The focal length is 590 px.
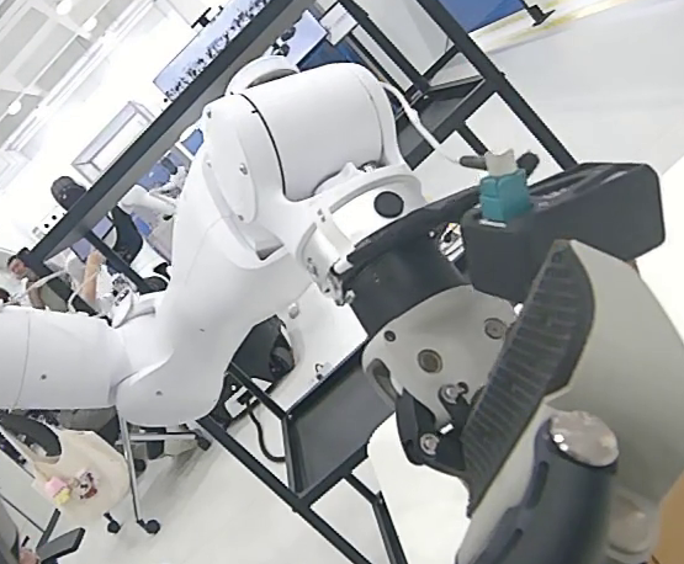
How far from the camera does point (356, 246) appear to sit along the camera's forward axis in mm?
305

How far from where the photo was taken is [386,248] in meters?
0.30

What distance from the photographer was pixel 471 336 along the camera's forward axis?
29.8 cm

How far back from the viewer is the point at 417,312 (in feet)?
0.98

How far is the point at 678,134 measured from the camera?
1.97 meters

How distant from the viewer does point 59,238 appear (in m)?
0.92

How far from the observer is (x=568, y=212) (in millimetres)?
215

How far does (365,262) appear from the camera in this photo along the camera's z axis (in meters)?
0.31

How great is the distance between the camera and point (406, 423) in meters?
0.29
